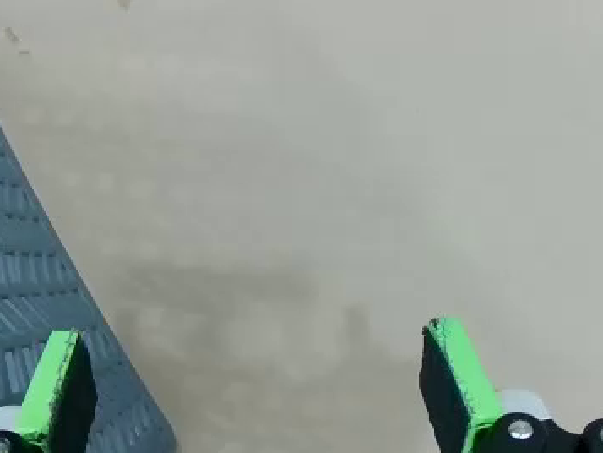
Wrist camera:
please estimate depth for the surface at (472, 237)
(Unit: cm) 25.1 cm.
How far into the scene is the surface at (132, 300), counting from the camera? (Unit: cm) 25.6 cm.
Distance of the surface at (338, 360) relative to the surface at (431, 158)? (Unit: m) 0.093 m.
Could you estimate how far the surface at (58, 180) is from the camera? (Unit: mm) 259 mm.
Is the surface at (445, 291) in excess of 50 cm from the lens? No.
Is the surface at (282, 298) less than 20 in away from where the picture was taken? Yes.
